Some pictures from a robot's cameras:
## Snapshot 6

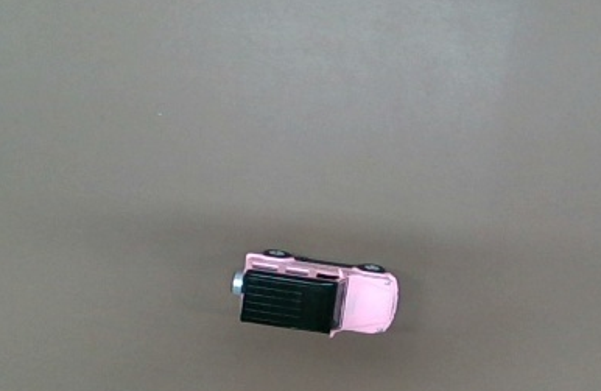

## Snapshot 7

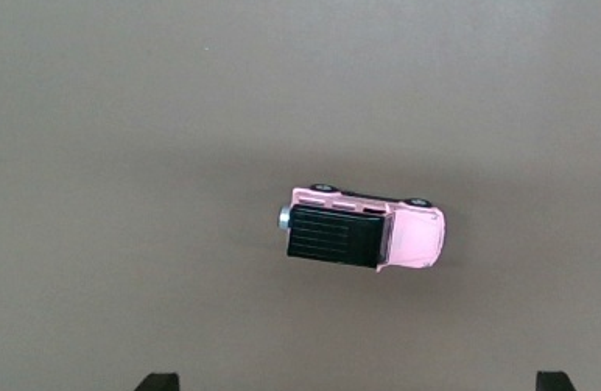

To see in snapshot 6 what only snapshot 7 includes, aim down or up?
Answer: down
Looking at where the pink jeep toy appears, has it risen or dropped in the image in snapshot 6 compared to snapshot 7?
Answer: dropped
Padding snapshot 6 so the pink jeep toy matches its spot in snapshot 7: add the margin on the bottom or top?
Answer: bottom
